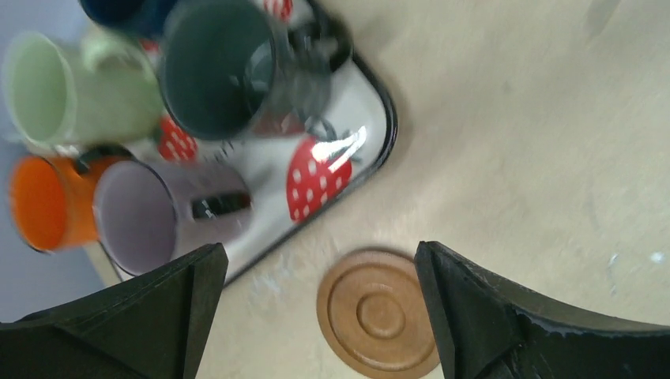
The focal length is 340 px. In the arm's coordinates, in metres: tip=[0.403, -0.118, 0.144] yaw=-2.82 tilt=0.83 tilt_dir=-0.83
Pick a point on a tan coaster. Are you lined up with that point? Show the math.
Tan coaster: pixel (370, 307)
Spot straight below the gripper: (395, 212)
Offset right in the picture: about -0.018 m
Offset up in the picture: about -0.078 m
Picture right, in the arm's axes = (cos(yaw), sin(yaw)) = (cos(-2.82), sin(-2.82)) = (-0.949, -0.316)
Picture up, in the arm's axes = (-sin(yaw), cos(yaw)) = (0.316, -0.949)
Move = offset right * picture right + offset up * picture up = -0.018 * (-0.949, -0.316) + (-0.078) * (0.316, -0.949) = (-0.008, 0.080) m
New position = tip + move = (0.403, -0.118) + (-0.008, 0.080) = (0.395, -0.038) m
Distance to move = sqrt((-0.008)^2 + 0.080^2) = 0.080 m
Lined up (within 0.02 m)? 0.080 >= 0.02, so no
